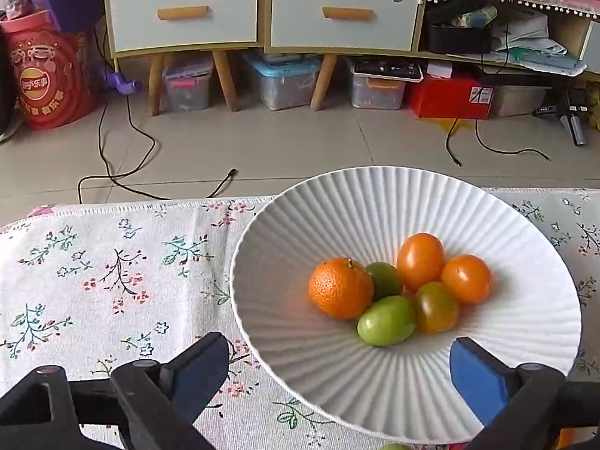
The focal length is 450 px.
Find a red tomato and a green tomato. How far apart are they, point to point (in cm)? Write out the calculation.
Red tomato: at (420, 260), depth ≈ 27.4 cm
Green tomato: at (387, 323), depth ≈ 24.3 cm
Offset in the image plane ≈ 4.1 cm
Depth offset = 27.4 - 24.3 = 3.1 cm
Distance = √(offset in the image plane² + depth offset²) = √(4.1² + 3.1²) = 5.1 cm
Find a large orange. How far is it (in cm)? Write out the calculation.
Pixel: (340, 285)
Edges: (317, 267), (366, 309)
Size in pixels = √((366 - 317)² + (309 - 267)²) = 65 px
Actual size ≈ 3.6 cm
Depth = focal length · actual size / size in pixels = 450 · 3.6 / 65 = 24.9 cm
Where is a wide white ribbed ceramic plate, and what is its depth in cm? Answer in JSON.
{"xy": [397, 393], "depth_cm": 21.5}
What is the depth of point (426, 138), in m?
1.110
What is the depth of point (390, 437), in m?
0.178
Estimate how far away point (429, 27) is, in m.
1.012
